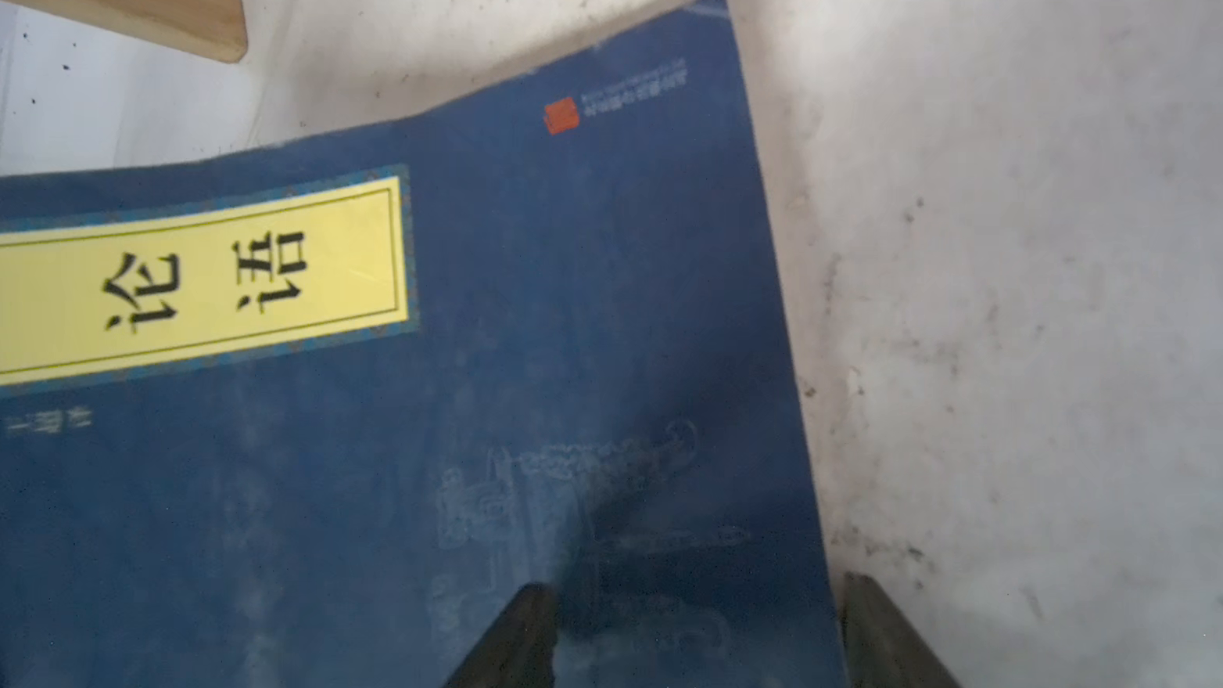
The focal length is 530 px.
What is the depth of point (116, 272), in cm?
11.2
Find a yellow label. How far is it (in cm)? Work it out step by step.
Location: (112, 296)
Edges: (180, 216), (199, 356)
Size in pixels = √((199 - 180)² + (356 - 216)²) = 141 px
Physical size ≈ 2.9 cm
Distance = focal length · physical size / size in pixels = 530 · 2.9 / 141 = 10.9 cm
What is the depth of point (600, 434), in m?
0.097
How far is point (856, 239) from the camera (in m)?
0.095
